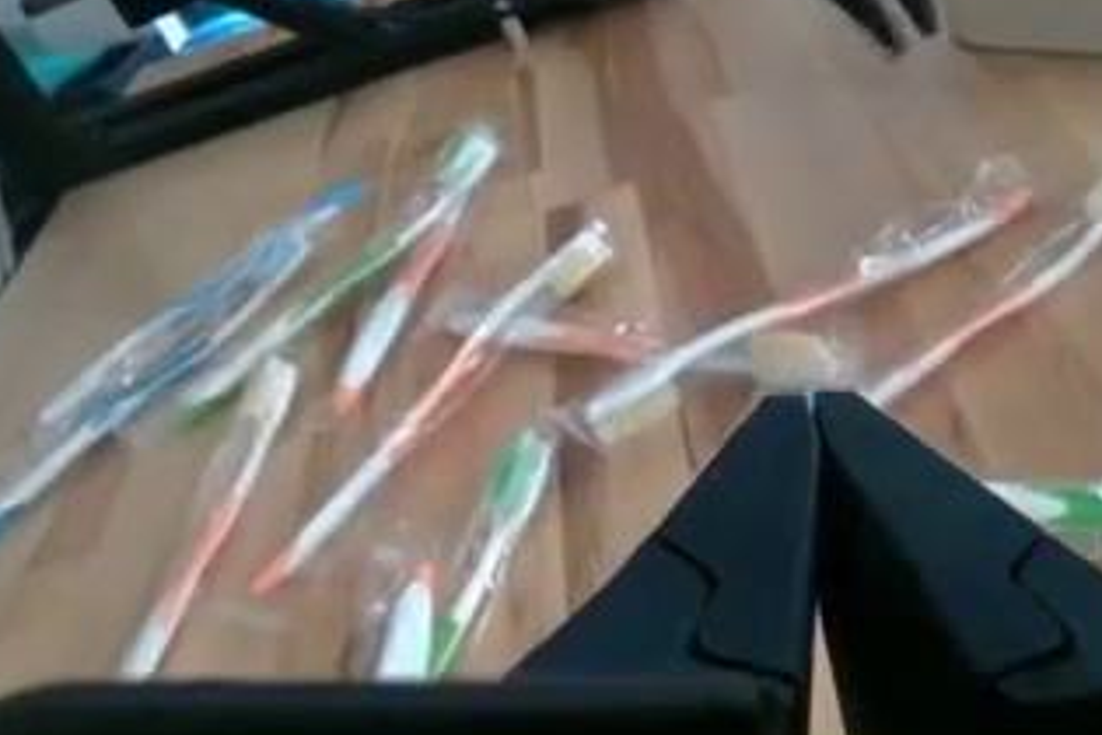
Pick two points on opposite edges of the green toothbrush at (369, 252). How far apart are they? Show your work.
True span ≈ 19.5 cm
Opposite edges: (185, 427), (496, 134)
Apparent span = √((496 - 185)² + (427 - 134)²) = 427 px
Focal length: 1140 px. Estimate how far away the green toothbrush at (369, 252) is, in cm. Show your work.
Distance from the camera = focal length × true span / apparent span = 1140 × 19.5 / 427 = 52.1 cm
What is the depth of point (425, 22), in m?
0.698
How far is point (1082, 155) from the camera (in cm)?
44.1
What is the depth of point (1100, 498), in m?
0.308
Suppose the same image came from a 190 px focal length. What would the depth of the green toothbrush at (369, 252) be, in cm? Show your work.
Distance from the camera = focal length × true span / apparent span = 190 × 19.5 / 427 = 8.7 cm
